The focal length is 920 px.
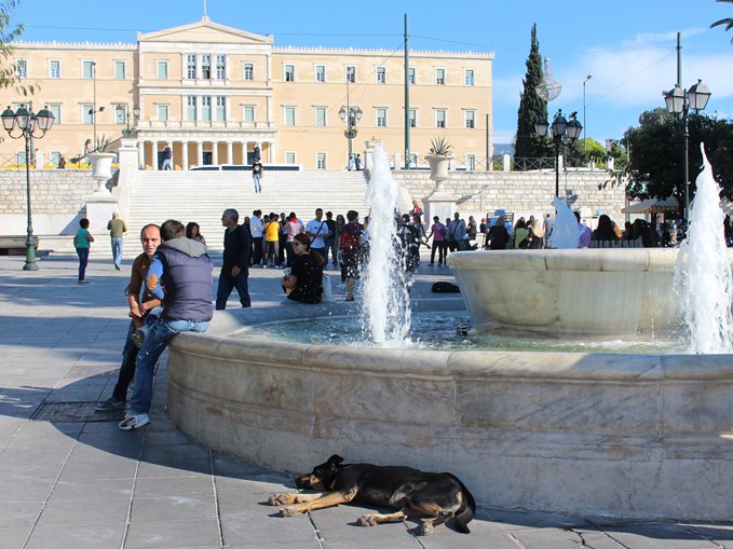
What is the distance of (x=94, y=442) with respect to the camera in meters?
6.04

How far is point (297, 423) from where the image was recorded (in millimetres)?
5175

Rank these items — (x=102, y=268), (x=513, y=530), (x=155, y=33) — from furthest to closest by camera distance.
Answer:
(x=155, y=33) → (x=102, y=268) → (x=513, y=530)

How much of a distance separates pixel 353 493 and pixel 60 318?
9675mm

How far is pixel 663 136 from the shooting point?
34.5m

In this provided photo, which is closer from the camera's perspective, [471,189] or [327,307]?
[327,307]

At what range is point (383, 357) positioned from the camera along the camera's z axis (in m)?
4.82

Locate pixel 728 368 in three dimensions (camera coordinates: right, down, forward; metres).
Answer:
(1.73, 0.45, 4.38)

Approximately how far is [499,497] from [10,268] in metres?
22.8

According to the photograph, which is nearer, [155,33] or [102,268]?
[102,268]

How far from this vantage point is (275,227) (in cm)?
2427

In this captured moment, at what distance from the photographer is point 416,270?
23100 mm

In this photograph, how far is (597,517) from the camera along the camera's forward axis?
4534 millimetres

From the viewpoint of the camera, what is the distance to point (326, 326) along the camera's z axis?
9.12 metres

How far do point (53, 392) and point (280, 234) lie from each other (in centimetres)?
1711

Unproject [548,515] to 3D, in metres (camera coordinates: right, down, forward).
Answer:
(0.91, 1.21, 4.59)

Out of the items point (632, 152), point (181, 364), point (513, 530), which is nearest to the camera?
point (513, 530)

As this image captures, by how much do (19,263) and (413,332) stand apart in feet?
68.4

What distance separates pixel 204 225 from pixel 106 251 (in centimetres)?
521

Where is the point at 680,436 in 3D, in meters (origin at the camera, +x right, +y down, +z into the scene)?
(1.54, 0.79, 4.48)

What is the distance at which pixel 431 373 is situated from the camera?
15.5ft

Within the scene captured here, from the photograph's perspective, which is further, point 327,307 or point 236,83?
point 236,83

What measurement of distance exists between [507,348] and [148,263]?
280 cm
